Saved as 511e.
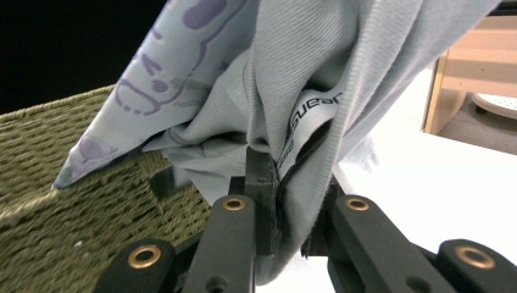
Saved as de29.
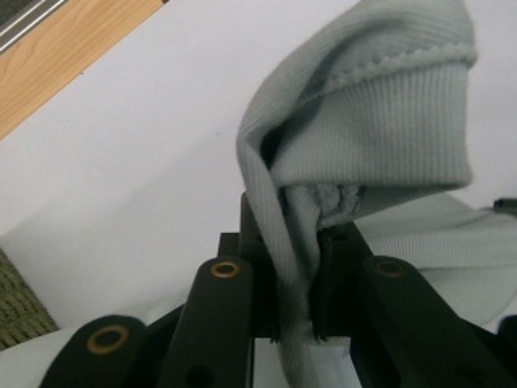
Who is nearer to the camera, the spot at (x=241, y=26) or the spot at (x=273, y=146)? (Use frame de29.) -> the spot at (x=273, y=146)
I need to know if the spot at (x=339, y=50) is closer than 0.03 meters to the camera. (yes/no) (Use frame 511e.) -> no
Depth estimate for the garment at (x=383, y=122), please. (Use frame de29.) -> 0.073 meters
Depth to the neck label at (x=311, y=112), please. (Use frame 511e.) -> 0.070 meters
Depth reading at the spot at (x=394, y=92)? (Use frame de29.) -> 0.070 meters
